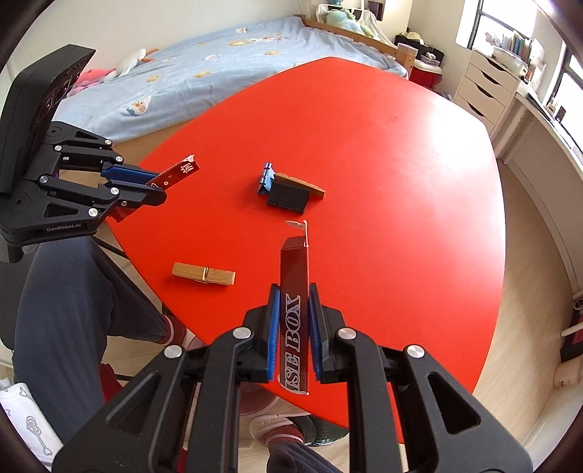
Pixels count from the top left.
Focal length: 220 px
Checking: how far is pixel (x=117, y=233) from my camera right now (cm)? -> Depth: 21.3cm.
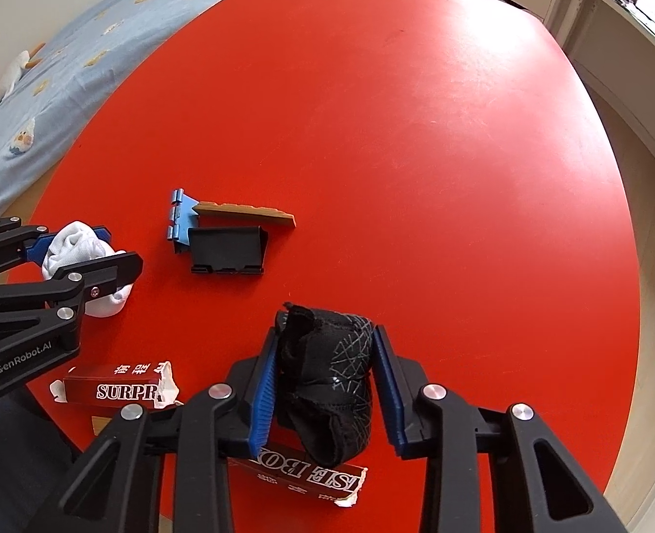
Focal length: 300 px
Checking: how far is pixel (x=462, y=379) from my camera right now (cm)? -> Depth: 12.8cm.
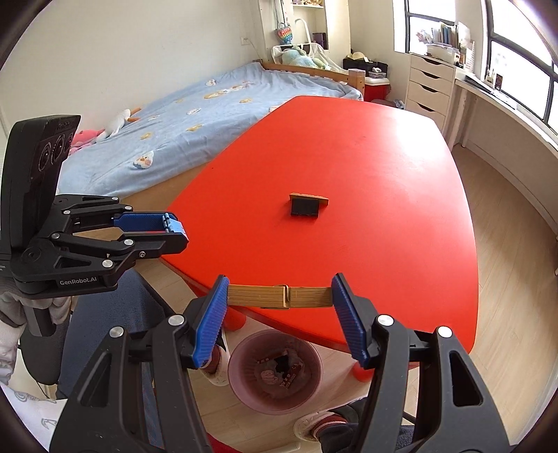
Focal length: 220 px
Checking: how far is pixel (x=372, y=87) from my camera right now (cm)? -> Depth: 155.5cm.
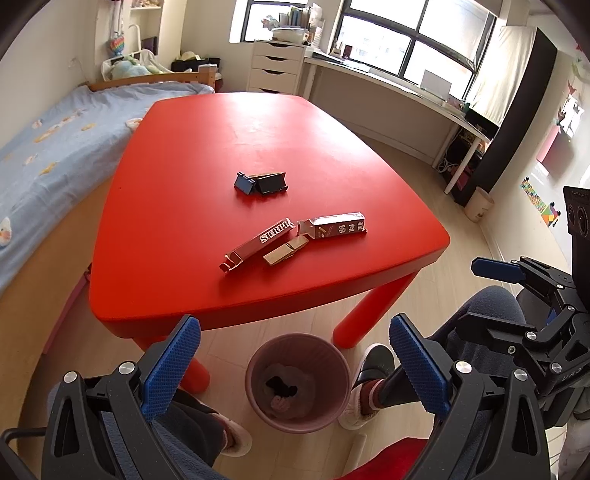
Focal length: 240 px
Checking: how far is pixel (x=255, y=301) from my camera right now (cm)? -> Depth: 20.5cm.
